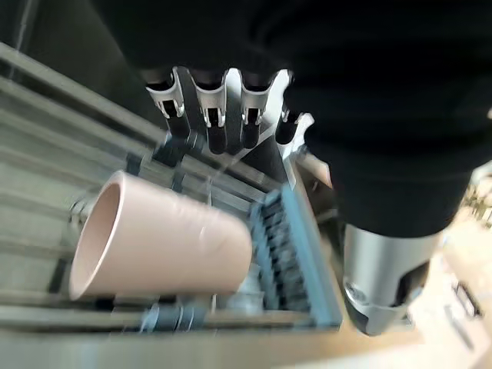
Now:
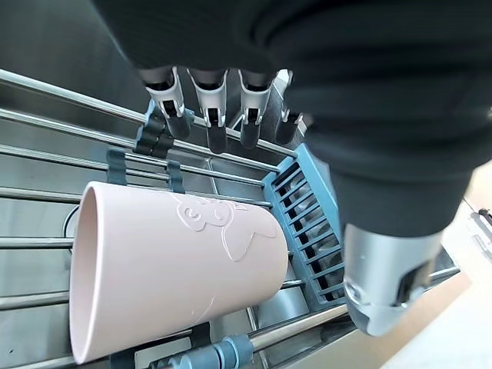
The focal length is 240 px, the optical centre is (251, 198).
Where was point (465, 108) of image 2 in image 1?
on the gripper
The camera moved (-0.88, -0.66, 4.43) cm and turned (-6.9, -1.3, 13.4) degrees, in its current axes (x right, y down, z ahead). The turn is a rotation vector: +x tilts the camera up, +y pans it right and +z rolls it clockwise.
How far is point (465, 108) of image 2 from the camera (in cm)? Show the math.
Match in image 1: it moves with the camera, so can't triangulate
Estimated depth: about 4.5 cm
